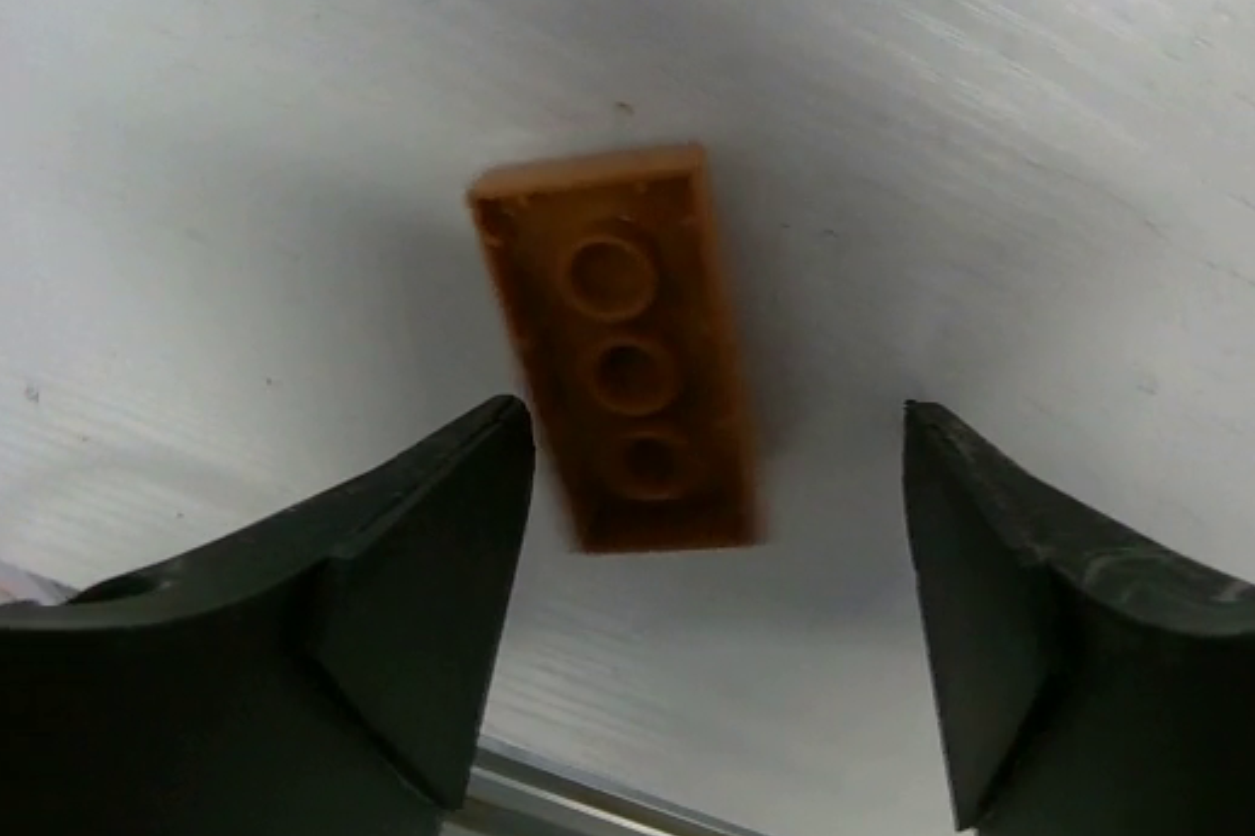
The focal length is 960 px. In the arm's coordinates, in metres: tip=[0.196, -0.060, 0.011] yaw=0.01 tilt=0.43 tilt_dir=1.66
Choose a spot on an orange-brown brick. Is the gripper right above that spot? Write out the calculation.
Orange-brown brick: pixel (602, 243)
Going straight down, the gripper lands at: (713, 421)
Gap right in the image ≈ -0.013 m
Gap up in the image ≈ 0.034 m
Image right, in the arm's axes = (cos(yaw), sin(yaw)) = (cos(0.01), sin(0.01)) = (1.000, 0.010)
Image up, in the arm's axes = (-sin(yaw), cos(yaw)) = (-0.010, 1.000)
Move = gap right × image right + gap up × image up = -0.013 × (1.000, 0.010) + 0.034 × (-0.010, 1.000) = (-0.013, 0.034) m
Target = tip + move = (0.196, -0.060) + (-0.013, 0.034) = (0.183, -0.026) m
Length of the move = √((-0.013)² + 0.034²) = 0.036 m
Lined up (within 0.02 m)? 0.036 ≥ 0.02, so no
